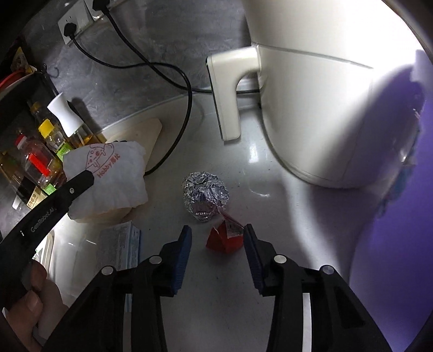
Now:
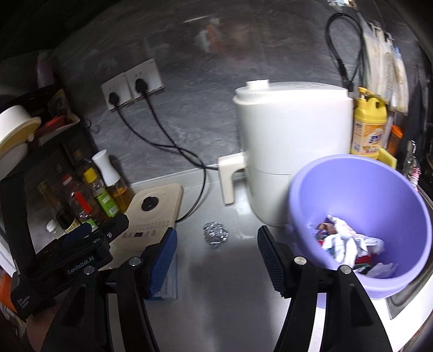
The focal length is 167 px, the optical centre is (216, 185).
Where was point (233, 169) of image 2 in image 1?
[237, 71]
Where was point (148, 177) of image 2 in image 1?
[120, 116]
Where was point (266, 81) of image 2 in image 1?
out of view
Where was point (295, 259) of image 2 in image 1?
on the gripper
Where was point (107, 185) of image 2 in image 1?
[67, 135]
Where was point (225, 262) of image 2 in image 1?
[221, 253]
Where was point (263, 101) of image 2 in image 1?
out of view
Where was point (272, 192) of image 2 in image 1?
[330, 107]
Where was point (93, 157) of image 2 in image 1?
[48, 105]
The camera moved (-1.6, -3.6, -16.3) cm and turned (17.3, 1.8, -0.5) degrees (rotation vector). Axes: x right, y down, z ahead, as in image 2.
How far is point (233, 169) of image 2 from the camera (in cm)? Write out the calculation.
Same point in image 1: (237, 71)
Lens distortion: too large to triangulate
Estimated depth ≈ 32.9 cm
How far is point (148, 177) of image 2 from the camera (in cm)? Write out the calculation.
Same point in image 1: (120, 116)
Lens distortion: too large to triangulate
Estimated depth ≈ 51.3 cm
